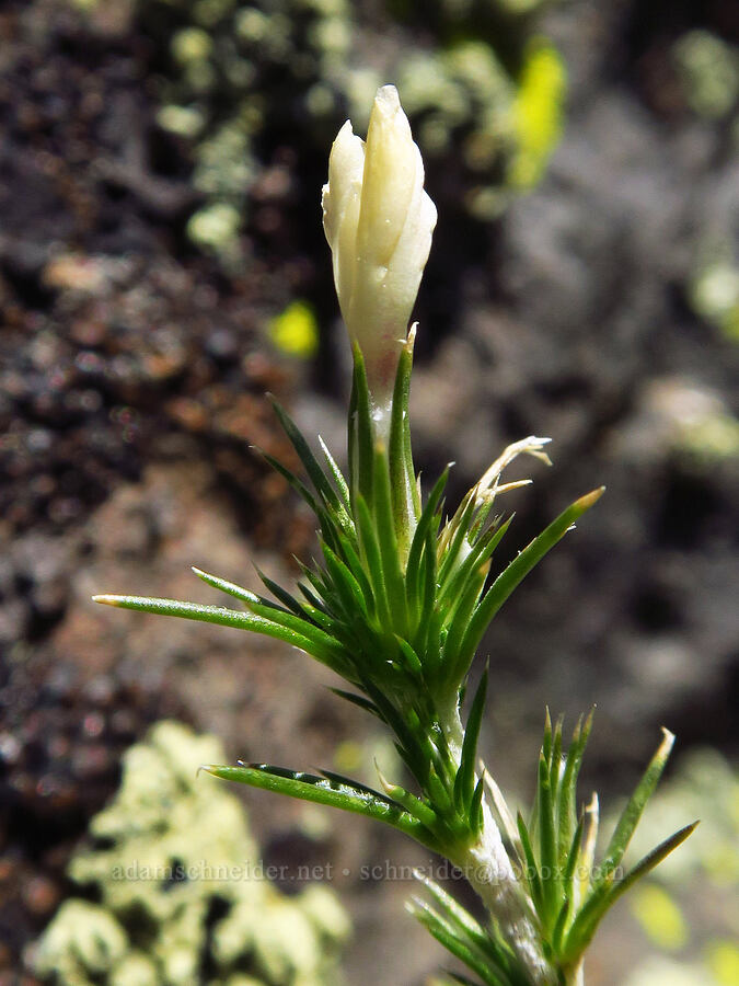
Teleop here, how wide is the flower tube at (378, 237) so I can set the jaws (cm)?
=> 0.4
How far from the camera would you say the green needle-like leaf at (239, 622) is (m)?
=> 0.042
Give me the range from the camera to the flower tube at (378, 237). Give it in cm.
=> 4.2
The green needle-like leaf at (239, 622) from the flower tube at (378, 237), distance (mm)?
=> 16
